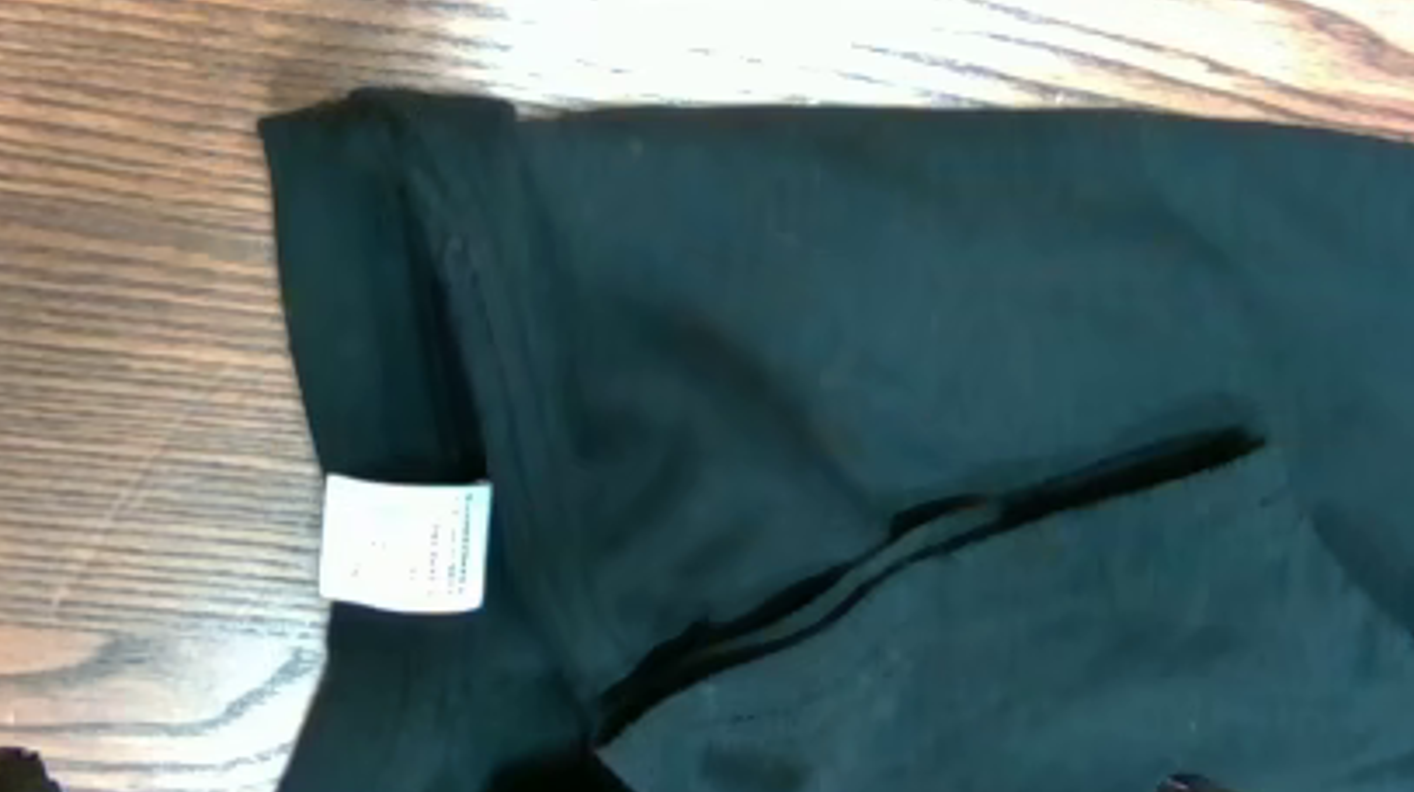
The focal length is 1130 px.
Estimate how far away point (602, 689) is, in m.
0.247
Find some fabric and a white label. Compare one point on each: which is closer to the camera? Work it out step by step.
Fabric: at (1078, 453), depth ≈ 25.0 cm
White label: at (401, 533), depth ≈ 22.2 cm
Compare the depths: 22.2 < 25.0
Closer: white label
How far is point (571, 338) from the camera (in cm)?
22.7
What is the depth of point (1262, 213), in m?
0.235
